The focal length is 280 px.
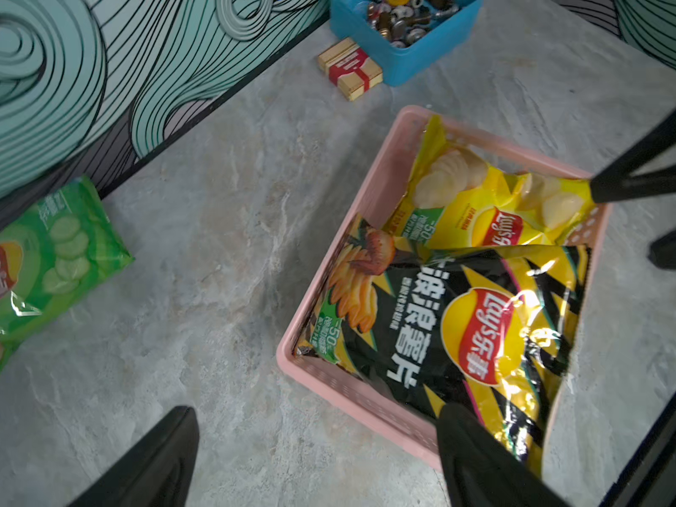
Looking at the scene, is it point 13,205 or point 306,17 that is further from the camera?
point 306,17

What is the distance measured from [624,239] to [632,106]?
220 mm

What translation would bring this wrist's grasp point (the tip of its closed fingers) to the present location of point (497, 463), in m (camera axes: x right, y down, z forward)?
(0.045, -0.005, -0.024)

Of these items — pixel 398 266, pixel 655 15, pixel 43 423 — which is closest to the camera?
pixel 398 266

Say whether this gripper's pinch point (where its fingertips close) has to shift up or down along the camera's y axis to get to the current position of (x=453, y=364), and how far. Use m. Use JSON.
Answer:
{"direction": "down", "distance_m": 0.024}

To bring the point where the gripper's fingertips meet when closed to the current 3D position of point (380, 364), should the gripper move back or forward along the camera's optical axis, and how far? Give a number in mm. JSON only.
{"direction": "forward", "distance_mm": 151}

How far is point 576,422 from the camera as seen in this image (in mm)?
350

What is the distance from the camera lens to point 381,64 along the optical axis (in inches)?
18.93

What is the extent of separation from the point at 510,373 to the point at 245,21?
569 mm

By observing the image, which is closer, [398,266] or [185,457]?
[185,457]

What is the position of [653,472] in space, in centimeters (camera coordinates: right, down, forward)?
(34.6, 22.6, 33.6)

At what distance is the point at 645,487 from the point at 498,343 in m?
0.313

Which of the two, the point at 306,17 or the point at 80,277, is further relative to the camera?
the point at 306,17

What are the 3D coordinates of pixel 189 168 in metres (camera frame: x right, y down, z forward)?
(-0.241, -0.128, 0.444)

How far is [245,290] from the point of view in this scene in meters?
0.388

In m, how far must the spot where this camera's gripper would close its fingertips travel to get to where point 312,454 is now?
0.295

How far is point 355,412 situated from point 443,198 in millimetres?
243

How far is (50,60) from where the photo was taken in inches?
12.46

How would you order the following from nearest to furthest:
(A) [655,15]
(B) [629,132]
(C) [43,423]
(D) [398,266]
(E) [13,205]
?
(D) [398,266], (C) [43,423], (E) [13,205], (B) [629,132], (A) [655,15]

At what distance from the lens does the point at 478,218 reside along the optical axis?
1.129 feet

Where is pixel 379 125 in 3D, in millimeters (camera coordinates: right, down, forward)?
(66, -197, 478)

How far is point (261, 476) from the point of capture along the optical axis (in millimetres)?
324

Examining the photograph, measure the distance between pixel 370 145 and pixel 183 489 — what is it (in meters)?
0.458

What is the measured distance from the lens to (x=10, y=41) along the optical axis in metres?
0.285

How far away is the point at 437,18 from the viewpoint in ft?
1.703

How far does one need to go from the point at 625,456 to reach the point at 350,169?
0.466 m

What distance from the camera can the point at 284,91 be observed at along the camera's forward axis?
49.2 centimetres
